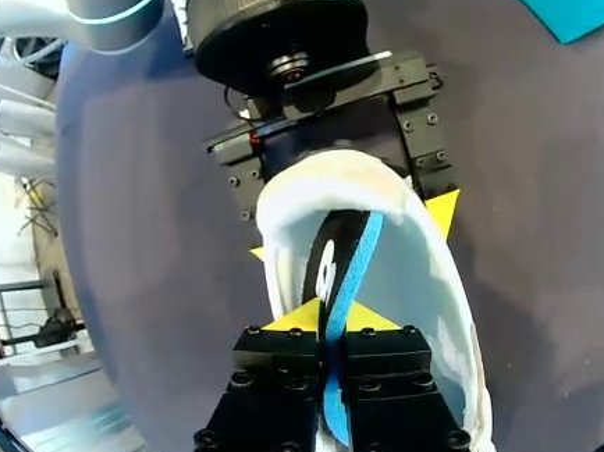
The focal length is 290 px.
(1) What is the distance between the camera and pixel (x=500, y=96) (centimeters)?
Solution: Roughly 16.1 cm.
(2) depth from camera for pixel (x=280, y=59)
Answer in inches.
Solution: Depth: 3.7 in.
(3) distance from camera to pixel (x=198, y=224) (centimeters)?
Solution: I'd estimate 24.4 cm.
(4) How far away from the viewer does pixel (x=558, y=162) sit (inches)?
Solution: The camera is 5.8 in from pixel (x=558, y=162).
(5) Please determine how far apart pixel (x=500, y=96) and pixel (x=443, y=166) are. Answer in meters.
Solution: About 0.097 m apart.
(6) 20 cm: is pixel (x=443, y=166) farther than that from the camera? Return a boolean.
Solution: False
